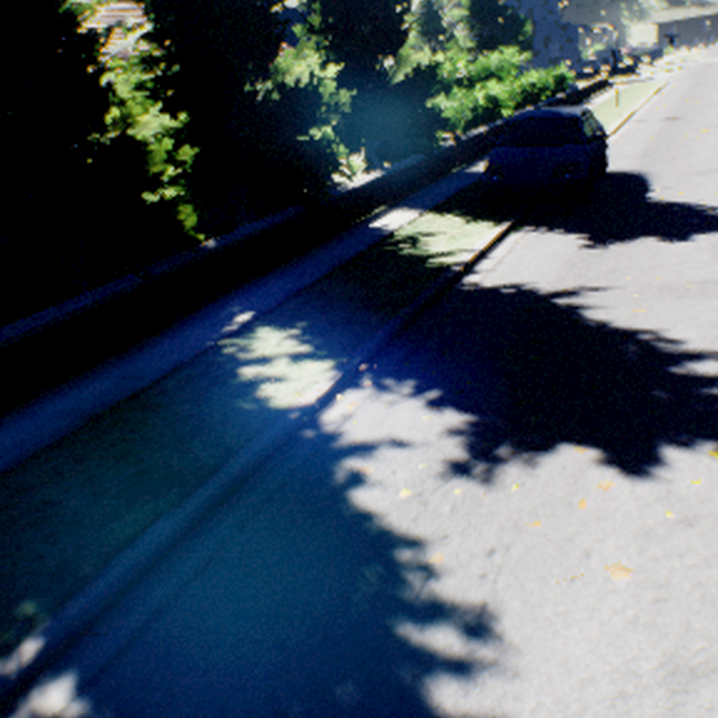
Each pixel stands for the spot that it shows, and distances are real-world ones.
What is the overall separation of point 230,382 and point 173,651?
12.3 feet

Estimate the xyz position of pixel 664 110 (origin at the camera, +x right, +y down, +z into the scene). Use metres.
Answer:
(11.42, -9.37, 29.05)

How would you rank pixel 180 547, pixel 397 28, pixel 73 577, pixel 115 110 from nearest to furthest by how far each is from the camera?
pixel 73 577
pixel 180 547
pixel 115 110
pixel 397 28

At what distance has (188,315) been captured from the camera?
10892 millimetres

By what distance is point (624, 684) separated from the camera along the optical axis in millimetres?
3940

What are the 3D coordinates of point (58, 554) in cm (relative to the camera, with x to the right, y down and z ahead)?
(-201, 126, 553)

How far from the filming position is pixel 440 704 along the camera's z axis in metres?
4.00

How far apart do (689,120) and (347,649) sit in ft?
80.7

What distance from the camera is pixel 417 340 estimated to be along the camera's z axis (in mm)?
8870

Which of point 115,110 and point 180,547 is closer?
point 180,547

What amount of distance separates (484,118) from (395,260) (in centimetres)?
1577

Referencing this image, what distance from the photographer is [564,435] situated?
20.6 ft

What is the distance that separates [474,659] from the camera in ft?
13.9

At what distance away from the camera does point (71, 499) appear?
20.5ft

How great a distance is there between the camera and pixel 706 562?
4.64 metres

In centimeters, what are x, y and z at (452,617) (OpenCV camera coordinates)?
(49, 134, 455)

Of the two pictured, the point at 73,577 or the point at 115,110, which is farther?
the point at 115,110

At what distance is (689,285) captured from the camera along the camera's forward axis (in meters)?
9.17

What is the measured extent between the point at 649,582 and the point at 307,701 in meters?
1.91

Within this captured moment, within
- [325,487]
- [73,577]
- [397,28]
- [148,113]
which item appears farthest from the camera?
[397,28]

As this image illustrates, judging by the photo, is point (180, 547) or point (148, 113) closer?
point (180, 547)

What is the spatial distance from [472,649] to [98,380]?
584 centimetres

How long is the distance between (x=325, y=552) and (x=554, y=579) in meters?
1.44
